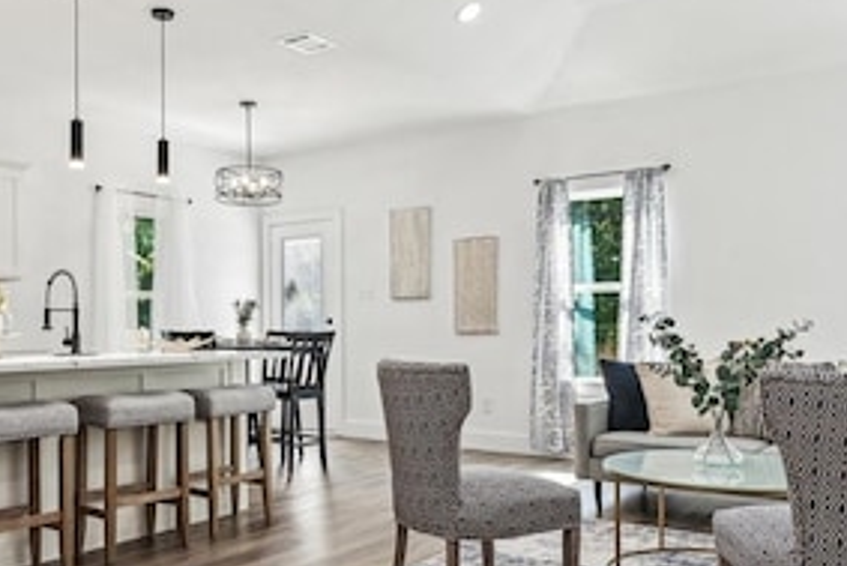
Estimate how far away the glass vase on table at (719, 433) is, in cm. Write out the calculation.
Edge pixels: (718, 407), (718, 466)
True size: about 26.6 cm
Apparent size = 466 - 407 = 59 px
Focal length: about 870 px
Distance = focal length * true size / apparent size = 870 * 26.6 / 59 = 392.2 cm
